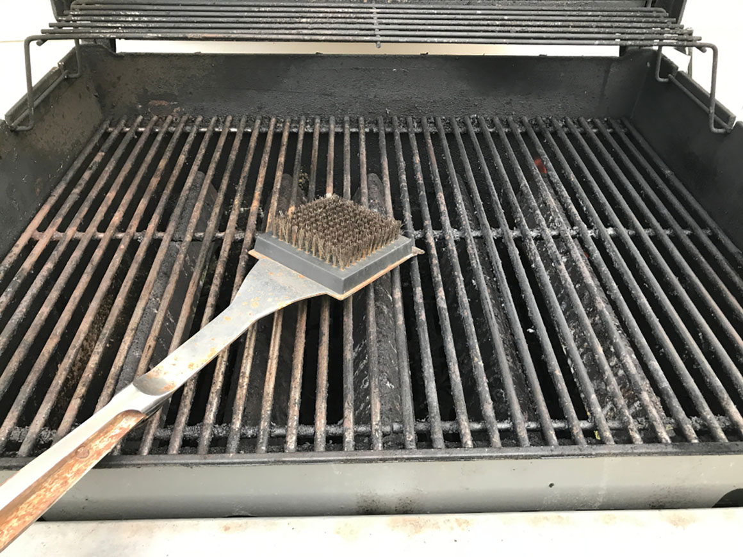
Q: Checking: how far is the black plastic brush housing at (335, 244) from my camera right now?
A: 542 mm.
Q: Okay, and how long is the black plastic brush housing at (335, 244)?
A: 135 mm.
